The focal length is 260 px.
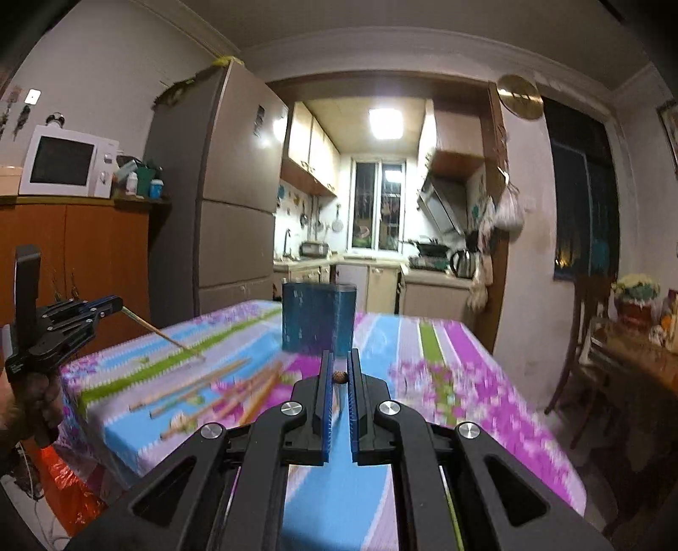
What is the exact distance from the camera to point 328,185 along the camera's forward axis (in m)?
3.033

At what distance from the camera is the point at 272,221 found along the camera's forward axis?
135.6 centimetres

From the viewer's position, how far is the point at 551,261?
1.161 metres

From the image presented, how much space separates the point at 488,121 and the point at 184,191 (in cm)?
176.2

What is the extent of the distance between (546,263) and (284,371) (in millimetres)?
1546

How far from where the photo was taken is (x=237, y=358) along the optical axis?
453mm

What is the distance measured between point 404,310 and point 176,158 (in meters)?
1.591

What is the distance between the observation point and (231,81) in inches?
31.58

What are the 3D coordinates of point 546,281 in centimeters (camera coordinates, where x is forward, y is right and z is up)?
(118.5, 123.4, 4.4)

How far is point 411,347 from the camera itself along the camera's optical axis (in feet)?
1.851

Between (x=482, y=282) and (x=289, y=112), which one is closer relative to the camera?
(x=482, y=282)

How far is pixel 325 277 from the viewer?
9.141 ft

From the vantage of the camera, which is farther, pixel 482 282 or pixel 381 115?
pixel 381 115

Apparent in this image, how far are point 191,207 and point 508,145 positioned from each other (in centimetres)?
168.1

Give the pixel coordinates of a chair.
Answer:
[584, 339]

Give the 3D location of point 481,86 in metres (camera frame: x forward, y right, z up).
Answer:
(1.081, 0.907, 1.275)

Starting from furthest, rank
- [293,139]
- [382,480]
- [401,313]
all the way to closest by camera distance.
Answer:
[293,139] → [401,313] → [382,480]

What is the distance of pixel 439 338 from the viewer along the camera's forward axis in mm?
631
